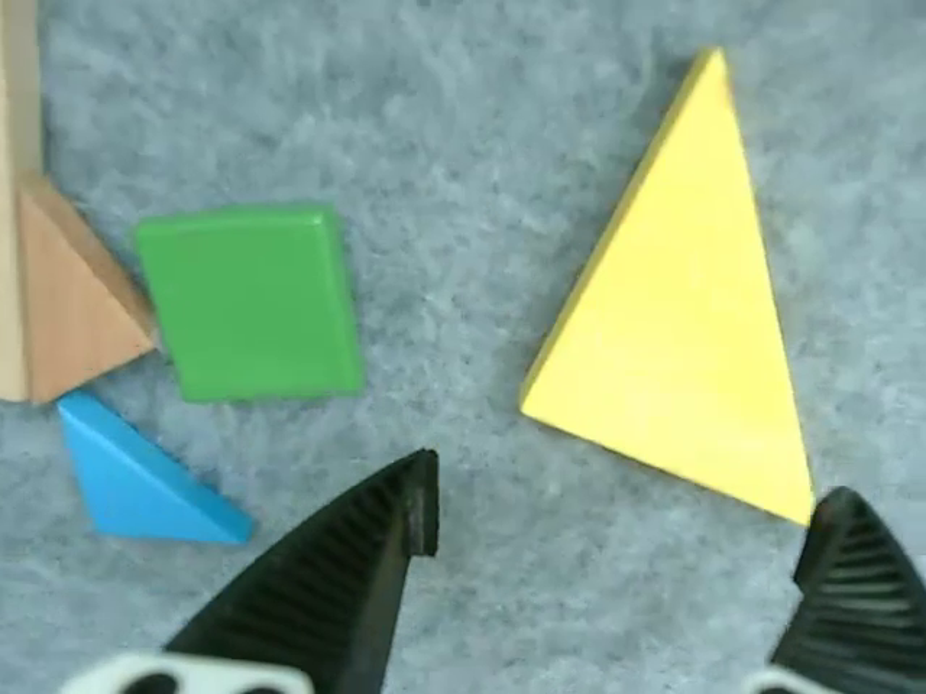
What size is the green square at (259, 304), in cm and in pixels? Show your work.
Actual size ≈ 3.5 cm
Edge pixels: (159, 318), (350, 292)
Size in pixels = √((350 − 159)² + (318 − 292)²) = 193 px
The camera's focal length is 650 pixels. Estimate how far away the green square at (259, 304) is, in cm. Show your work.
Distance from the camera = focal length × actual size ÷ size in pixels = 650 × 3.5 ÷ 193 = 11.8 cm
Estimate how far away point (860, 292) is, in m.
0.122
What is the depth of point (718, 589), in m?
0.156
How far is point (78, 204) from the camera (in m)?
0.122
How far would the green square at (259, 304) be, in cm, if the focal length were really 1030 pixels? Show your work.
Distance from the camera = focal length × actual size ÷ size in pixels = 1030 × 3.5 ÷ 193 = 18.7 cm
